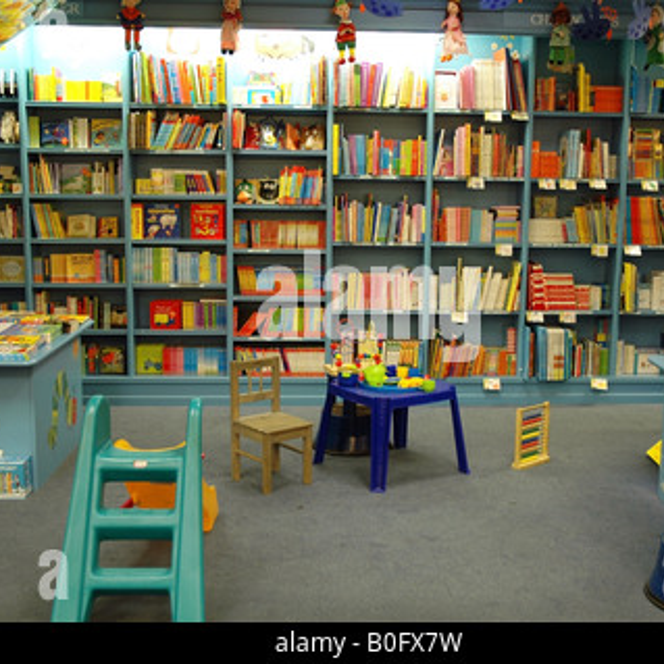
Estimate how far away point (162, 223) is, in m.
7.12
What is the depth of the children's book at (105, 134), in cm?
702.3
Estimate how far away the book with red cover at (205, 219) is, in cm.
710.5
